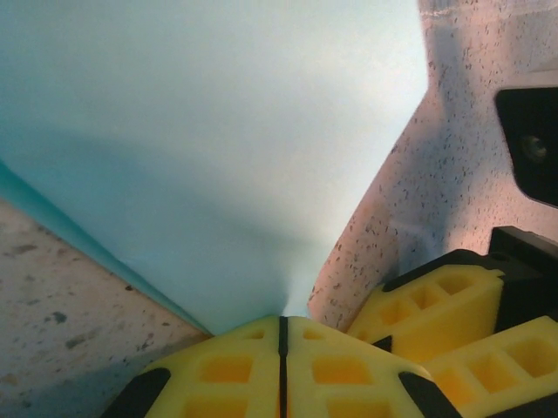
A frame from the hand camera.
Input: For this image, determine the depth of the light blue paper located at 218,148. Answer in m. Use a full sentence.
Output: The light blue paper located at 218,148 appears at a camera distance of 0.072 meters.
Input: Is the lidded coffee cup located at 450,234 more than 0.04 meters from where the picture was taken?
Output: I can't spot any lidded coffee cup.
Input: Depth to the point at 384,32, please. Answer in m. Use a full sentence.
Output: The point at 384,32 lies at roughly 0.108 meters from the camera.
